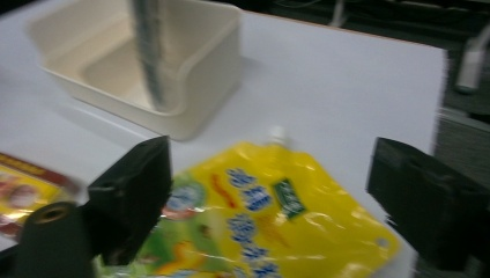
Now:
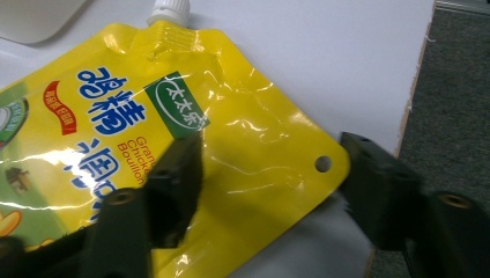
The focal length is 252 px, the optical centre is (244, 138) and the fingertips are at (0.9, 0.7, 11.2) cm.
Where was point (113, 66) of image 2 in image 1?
[247, 168]
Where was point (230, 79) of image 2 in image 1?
[318, 185]
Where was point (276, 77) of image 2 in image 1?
[344, 186]
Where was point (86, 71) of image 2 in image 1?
[230, 169]
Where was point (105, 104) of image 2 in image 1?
[247, 192]
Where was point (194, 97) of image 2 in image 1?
[298, 194]
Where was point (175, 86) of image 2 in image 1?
[286, 185]
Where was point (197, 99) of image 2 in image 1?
[299, 195]
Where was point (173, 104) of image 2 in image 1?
[286, 197]
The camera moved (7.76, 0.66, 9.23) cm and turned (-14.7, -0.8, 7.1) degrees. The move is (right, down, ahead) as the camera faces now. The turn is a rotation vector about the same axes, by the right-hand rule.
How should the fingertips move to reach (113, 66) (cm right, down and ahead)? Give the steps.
Same point in image 1: (247, 168)
Lens distortion: small
Corrected for the turn = (247, 168) rotated by (14.7, 0.8, -7.1) degrees = (250, 102)
Parallax in x = 250 − 113 = 137 px
Pixels from centre = 250 − 244 = 6 px
Depth = (focal length × move right − pixels from centre × move ahead) / parallax = (252 × 7.76 − 6 × 9.23) / 137 = (1955.52 − 55.38) / 137 = 1900.14 / 137 = 13.9 cm
Right of the camera = (x − centre x) × depth / focal length = (113 − 244) × 13.9 / 252 = -7.2 cm
Down from the camera = (y − centre y) × depth / focal length = (66 − 138) × 13.9 / 252 = -4.0 cm
From the fingertips = (right, down, depth) − fingertips = (-7.2, -4.0, 13.9) − (0.9, 0.7, 11.2) = (-8.1, -4.7, 2.7) cm
If I closed now, would that point be between the fingertips? no
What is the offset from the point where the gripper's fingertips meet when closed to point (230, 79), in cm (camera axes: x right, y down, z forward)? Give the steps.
Same point in image 1: (318, 185)
Lens distortion: small
Corrected for the turn = (318, 185) rotated by (14.7, 0.8, -7.1) degrees = (322, 110)
Parallax in x = 322 − 230 = 92 px
Pixels from centre = 322 − 244 = 78 px
Depth = (focal length × move right − pixels from centre × move ahead) / parallax = (252 × 7.76 − 78 × 9.23) / 92 = (1955.52 − 719.94) / 92 = 1235.58 / 92 = 13.4 cm
Right of the camera = (x − centre x) × depth / focal length = (230 − 244) × 13.4 / 252 = -0.7 cm
Down from the camera = (y − centre y) × depth / focal length = (79 − 138) × 13.4 / 252 = -3.1 cm
From the fingertips = (right, down, depth) − fingertips = (-0.7, -3.1, 13.4) − (0.9, 0.7, 11.2) = (-1.6, -3.8, 2.2) cm
If I closed now, would that point be between the fingertips? no
